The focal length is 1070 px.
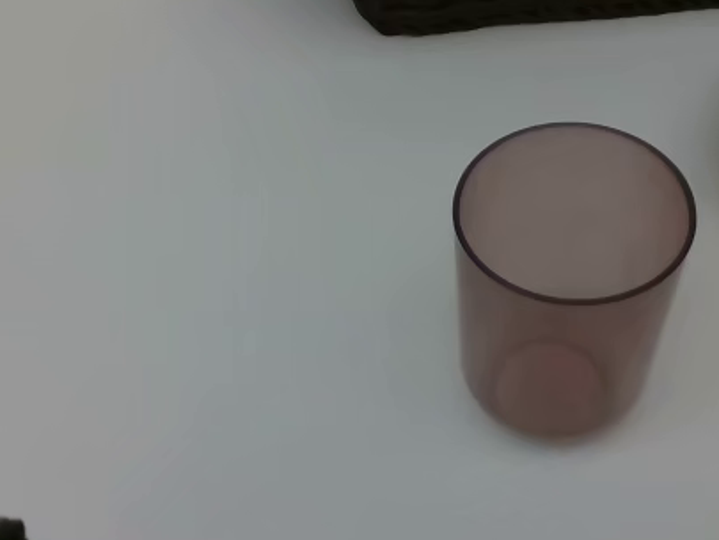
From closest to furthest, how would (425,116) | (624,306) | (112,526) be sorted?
(624,306), (112,526), (425,116)

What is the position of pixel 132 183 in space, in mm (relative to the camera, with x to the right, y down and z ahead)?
(-93, -35, 440)

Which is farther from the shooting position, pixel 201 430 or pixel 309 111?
pixel 309 111

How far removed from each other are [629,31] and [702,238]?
11.3 cm

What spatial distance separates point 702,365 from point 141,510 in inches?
7.62

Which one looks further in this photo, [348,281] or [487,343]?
[348,281]

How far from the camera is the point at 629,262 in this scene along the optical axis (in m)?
0.325

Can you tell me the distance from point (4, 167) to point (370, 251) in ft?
0.526

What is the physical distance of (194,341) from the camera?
39.2cm

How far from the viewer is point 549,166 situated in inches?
12.51

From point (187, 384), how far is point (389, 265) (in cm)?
8.7

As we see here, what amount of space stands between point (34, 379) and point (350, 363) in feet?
0.375

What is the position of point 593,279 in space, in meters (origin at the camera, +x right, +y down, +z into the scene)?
(0.073, 0.003, 0.338)

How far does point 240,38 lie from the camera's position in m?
0.487

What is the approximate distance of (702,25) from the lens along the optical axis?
0.459 meters

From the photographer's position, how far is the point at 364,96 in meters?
0.459

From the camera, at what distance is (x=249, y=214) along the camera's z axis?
16.76 inches

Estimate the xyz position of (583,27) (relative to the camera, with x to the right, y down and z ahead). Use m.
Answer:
(0.095, -0.103, 0.464)

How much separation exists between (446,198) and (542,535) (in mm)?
140

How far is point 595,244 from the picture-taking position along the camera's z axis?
0.333 metres

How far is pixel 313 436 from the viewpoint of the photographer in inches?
14.34

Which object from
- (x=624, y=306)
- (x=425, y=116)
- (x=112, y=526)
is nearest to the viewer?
(x=624, y=306)

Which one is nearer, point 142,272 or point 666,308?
point 666,308
